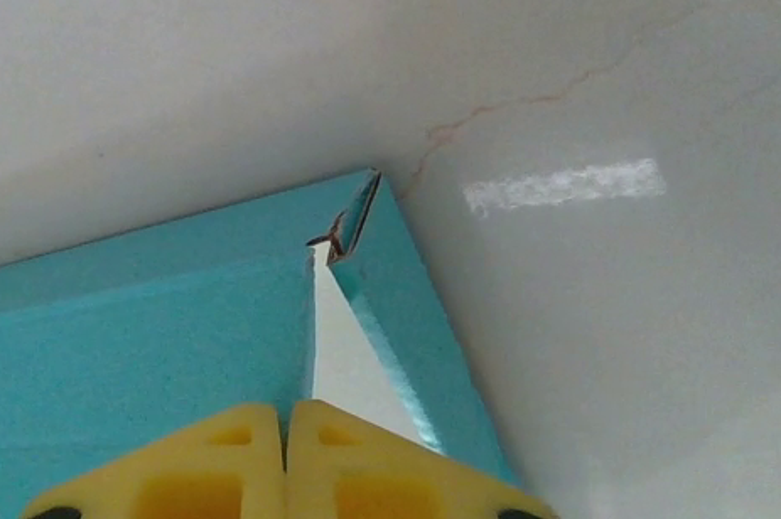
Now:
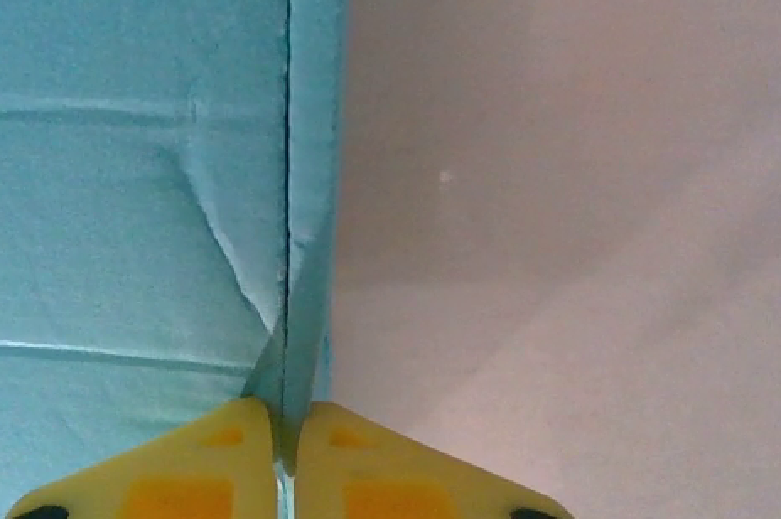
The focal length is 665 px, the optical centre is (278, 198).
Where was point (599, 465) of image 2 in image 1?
out of view
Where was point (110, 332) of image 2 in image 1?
hidden
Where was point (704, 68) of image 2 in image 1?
[722, 407]
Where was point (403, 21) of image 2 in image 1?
[519, 379]
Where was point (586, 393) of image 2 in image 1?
out of view
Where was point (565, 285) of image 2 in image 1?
[661, 509]
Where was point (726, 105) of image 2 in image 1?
[745, 426]
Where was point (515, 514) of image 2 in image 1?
on the gripper
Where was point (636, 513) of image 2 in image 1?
out of view
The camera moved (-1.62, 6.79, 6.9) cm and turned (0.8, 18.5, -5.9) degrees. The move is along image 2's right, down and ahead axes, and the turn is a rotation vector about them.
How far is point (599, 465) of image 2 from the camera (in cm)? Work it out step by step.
Match in image 1: out of view, so can't triangulate
Depth by eye ≈ 12.3 cm
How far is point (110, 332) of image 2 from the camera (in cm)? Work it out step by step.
Match in image 1: hidden, so can't triangulate
Depth by eye ≈ 11.3 cm
